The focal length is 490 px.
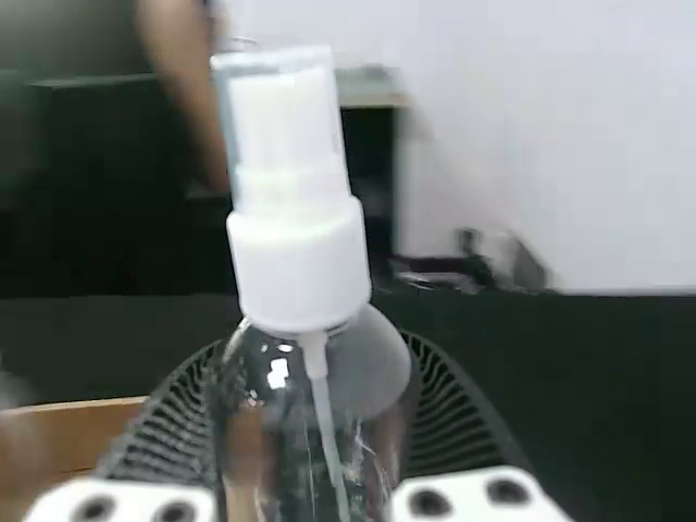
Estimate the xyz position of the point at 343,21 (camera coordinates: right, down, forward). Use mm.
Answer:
(6, -832, 1760)

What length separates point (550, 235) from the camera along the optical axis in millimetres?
1126

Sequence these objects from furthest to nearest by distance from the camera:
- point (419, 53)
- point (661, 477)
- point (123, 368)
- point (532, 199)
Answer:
point (419, 53) → point (532, 199) → point (123, 368) → point (661, 477)

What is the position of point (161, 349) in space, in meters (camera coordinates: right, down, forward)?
(-0.144, 0.075, 0.396)

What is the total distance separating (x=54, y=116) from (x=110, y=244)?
20.1cm

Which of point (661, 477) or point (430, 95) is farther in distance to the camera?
point (430, 95)

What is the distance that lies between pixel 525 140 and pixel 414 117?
651mm

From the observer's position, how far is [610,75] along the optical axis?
34.97 inches

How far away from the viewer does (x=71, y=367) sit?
0.385 m

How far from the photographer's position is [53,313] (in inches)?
17.56

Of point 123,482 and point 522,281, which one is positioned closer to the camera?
point 123,482

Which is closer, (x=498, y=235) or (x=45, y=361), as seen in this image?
(x=45, y=361)

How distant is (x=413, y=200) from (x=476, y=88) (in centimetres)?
55.7

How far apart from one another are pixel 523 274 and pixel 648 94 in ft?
1.871

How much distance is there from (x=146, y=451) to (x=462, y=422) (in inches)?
2.23

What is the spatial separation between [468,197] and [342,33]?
29.59 inches

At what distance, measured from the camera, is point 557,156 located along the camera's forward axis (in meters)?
1.090

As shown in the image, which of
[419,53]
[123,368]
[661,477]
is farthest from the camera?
[419,53]

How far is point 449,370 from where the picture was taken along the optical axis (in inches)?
4.05

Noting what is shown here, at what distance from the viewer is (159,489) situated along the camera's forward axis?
76mm

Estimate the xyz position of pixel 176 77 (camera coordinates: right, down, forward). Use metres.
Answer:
(-0.246, -0.266, 0.741)

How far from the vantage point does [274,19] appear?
172.5 centimetres

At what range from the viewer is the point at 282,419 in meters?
0.094
